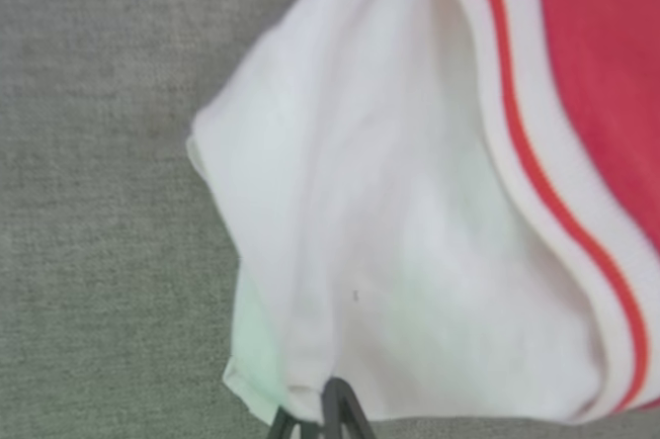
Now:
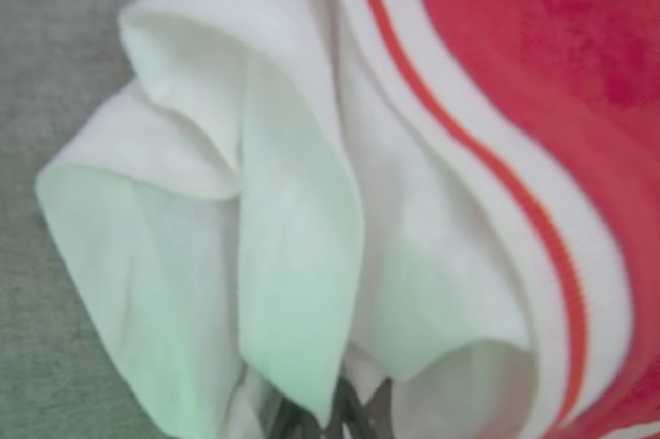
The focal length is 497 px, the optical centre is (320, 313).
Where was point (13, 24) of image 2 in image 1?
out of view
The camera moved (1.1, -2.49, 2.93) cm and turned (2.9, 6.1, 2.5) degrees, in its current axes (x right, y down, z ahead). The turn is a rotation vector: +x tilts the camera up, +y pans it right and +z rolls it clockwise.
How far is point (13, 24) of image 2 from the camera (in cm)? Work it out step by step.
In image 1: out of view, so can't triangulate
Depth ≈ 8.6 cm
